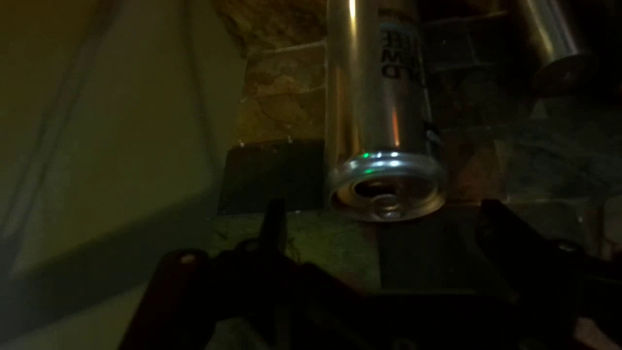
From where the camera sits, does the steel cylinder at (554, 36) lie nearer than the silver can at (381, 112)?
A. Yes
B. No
B.

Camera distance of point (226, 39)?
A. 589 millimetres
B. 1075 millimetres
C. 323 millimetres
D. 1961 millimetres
C.

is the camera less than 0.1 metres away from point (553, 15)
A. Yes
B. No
B.

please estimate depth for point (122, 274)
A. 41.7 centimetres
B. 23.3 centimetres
B.

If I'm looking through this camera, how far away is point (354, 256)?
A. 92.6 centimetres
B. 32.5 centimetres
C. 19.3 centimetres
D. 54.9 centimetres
C.

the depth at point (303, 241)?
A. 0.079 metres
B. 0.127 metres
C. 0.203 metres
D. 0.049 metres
C.

